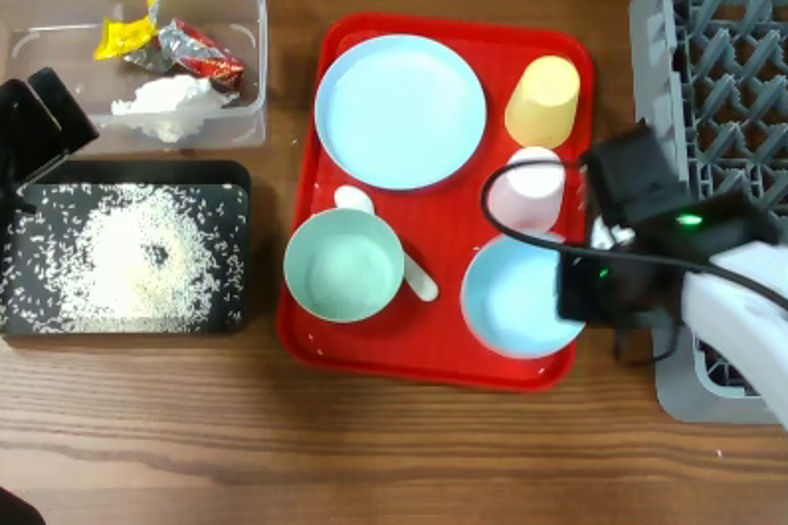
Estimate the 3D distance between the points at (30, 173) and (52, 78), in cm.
7.9
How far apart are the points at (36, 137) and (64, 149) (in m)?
0.022
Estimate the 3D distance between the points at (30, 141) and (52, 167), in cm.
2.5
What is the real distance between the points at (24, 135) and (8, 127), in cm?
2.0
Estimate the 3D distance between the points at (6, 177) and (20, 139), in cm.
3.3
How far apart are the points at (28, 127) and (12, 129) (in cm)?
1.5
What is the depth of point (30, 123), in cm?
68.2
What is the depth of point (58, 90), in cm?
70.7
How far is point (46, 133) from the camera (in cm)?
68.4
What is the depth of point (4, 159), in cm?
63.9
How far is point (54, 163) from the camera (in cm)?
69.3
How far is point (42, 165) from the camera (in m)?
0.686
